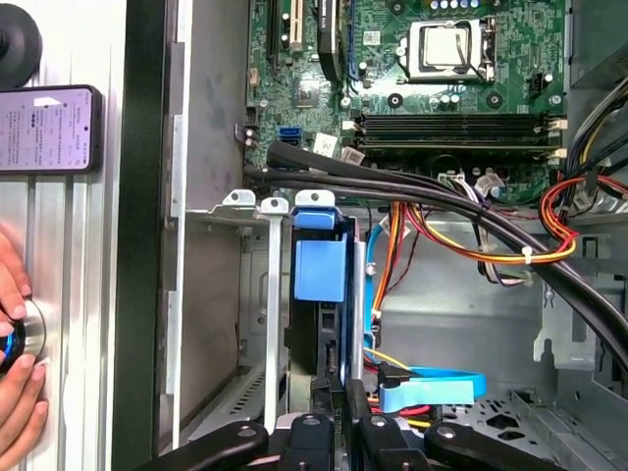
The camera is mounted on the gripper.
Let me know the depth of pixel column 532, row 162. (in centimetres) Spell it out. Twenty-nine centimetres
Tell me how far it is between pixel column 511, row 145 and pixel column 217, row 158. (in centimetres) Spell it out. Twenty-two centimetres
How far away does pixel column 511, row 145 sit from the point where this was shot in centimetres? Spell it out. Twenty-nine centimetres
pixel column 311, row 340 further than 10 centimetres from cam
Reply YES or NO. YES
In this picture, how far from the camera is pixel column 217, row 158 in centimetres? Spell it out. Twenty-seven centimetres
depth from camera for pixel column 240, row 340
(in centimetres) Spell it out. Thirty-three centimetres
